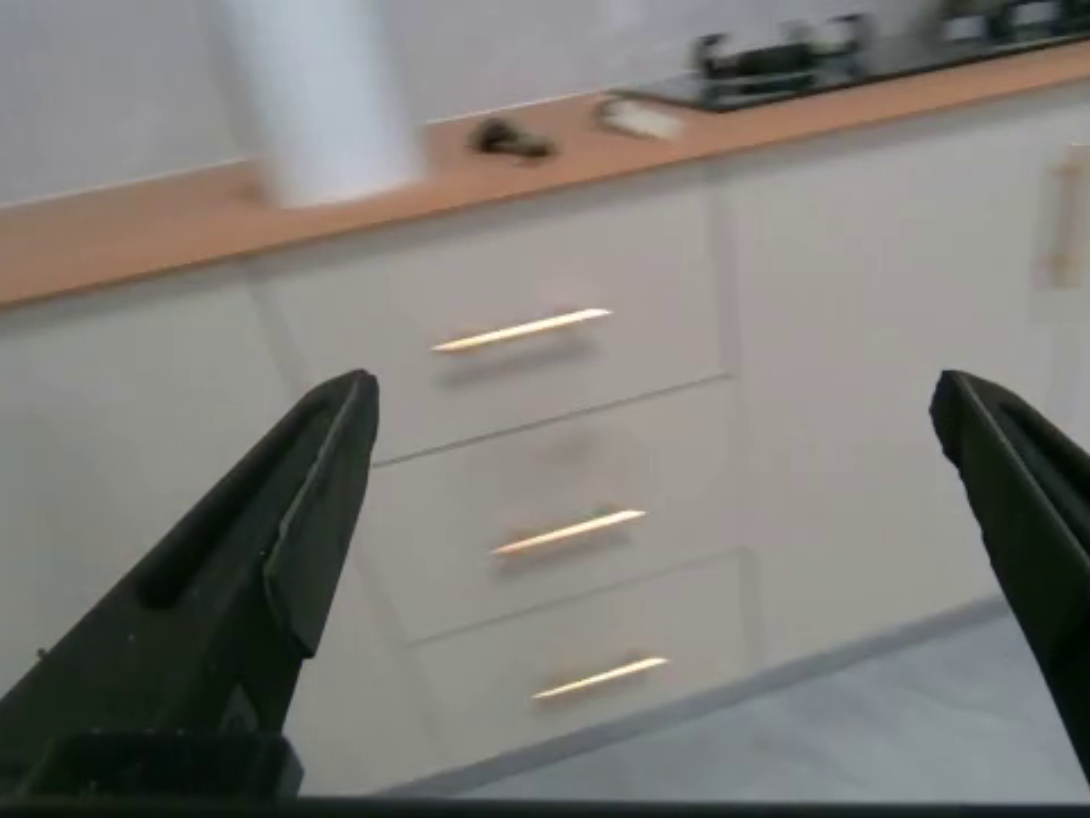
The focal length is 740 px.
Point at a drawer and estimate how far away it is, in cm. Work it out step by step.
Position in the image: (587, 257)
Endpoints: (302, 363), (711, 276)
Apparent size = sqrt((711 - 302)^2 + (363 - 276)^2) = 418 px
True size: about 37.3 cm
Depth = focal length * true size / apparent size = 740 * 37.3 / 418 = 66.0 cm
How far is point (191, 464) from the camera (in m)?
0.649
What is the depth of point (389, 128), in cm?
60.0
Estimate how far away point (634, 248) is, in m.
0.661
